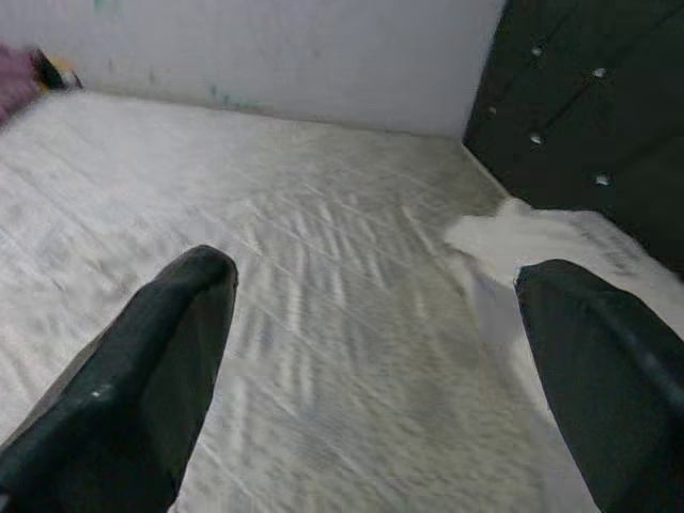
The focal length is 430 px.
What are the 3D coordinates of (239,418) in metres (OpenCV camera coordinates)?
(-0.118, 0.192, 0.502)

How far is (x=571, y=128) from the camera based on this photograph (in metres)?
0.959

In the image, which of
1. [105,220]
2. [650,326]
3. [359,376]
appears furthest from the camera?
[105,220]

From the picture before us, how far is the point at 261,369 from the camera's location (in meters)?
0.566

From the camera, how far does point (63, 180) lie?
34.75 inches

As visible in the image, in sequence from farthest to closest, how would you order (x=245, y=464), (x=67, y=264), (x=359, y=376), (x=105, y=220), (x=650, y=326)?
(x=105, y=220)
(x=67, y=264)
(x=359, y=376)
(x=245, y=464)
(x=650, y=326)

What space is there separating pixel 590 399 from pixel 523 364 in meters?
0.510

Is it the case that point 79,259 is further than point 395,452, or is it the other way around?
point 79,259

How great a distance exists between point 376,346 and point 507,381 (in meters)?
0.186

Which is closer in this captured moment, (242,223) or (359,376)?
(359,376)

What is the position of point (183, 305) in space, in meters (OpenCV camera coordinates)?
(-0.026, 0.009, 0.070)

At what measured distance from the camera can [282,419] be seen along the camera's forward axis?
1.675 feet

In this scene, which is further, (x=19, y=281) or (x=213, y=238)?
(x=213, y=238)

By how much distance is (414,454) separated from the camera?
504 mm

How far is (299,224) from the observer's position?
0.881 metres

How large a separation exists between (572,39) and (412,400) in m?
0.898

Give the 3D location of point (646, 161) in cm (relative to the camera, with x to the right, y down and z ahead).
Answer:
(53.7, -15.9, 76.9)

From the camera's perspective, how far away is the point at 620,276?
22.99 inches

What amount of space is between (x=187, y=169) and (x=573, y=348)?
1.027m

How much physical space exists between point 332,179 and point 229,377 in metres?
0.651

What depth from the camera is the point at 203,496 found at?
0.426 meters

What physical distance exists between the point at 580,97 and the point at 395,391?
77.0 centimetres

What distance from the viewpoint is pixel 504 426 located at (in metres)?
0.560
